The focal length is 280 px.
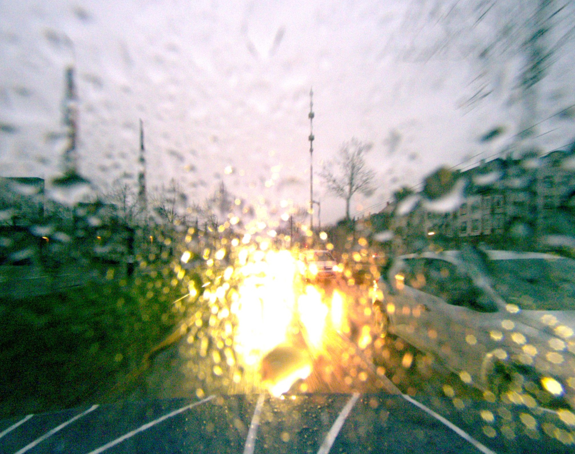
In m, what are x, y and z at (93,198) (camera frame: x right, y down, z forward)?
(-24.22, -3.61, 33.15)

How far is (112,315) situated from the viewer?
6.27 metres

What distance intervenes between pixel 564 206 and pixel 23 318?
65976 mm

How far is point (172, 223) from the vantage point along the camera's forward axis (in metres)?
38.4

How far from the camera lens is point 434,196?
6483cm

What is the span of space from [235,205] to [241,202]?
0.84 metres

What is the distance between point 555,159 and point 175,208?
60.4 m

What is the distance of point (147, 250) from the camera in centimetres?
4629

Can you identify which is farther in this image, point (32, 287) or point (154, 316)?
point (32, 287)

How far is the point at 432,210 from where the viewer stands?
66.2 meters

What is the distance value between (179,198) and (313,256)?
3020 centimetres

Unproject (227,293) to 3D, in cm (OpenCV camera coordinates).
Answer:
(-254, 273, 1112)

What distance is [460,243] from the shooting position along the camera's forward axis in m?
56.5

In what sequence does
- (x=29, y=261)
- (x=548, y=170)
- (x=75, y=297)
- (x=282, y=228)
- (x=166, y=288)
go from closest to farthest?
(x=75, y=297) < (x=166, y=288) < (x=29, y=261) < (x=548, y=170) < (x=282, y=228)

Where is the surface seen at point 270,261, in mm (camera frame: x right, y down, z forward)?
(-1103, 2106, 16780)

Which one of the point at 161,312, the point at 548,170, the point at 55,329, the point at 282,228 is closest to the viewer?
the point at 55,329

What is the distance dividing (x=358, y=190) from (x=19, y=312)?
18.0 m

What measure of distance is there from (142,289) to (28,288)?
5.62 m

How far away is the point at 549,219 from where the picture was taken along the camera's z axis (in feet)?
163

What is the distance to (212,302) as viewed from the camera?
8.31m

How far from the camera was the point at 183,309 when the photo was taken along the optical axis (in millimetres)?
7001

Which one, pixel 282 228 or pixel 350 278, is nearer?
pixel 350 278

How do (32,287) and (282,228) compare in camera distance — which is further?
(282,228)
